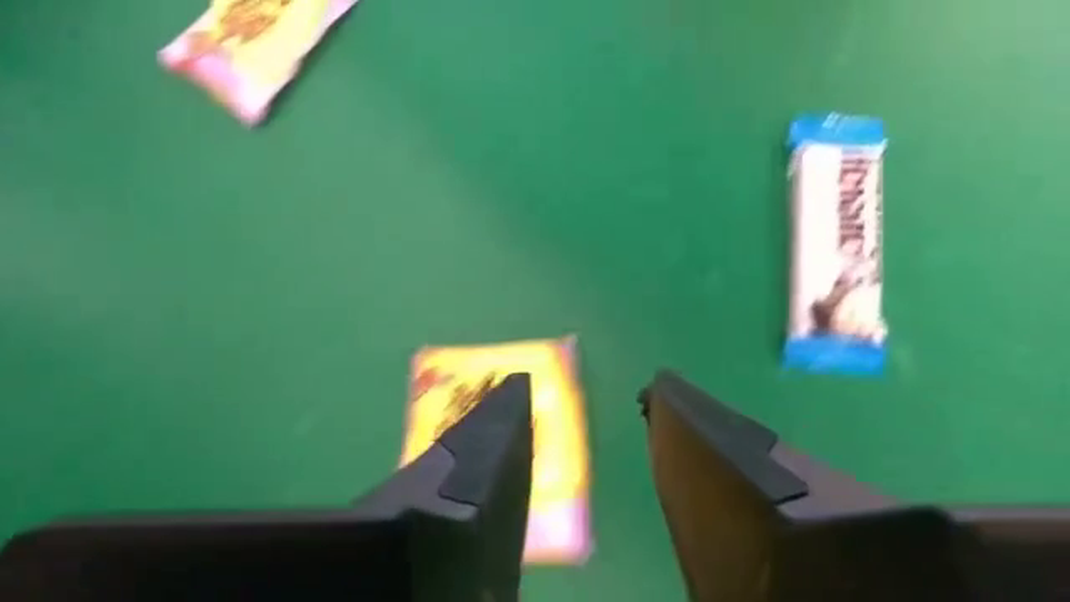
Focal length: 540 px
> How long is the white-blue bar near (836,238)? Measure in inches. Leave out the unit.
3.9
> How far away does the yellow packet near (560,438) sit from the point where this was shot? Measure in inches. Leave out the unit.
8.1
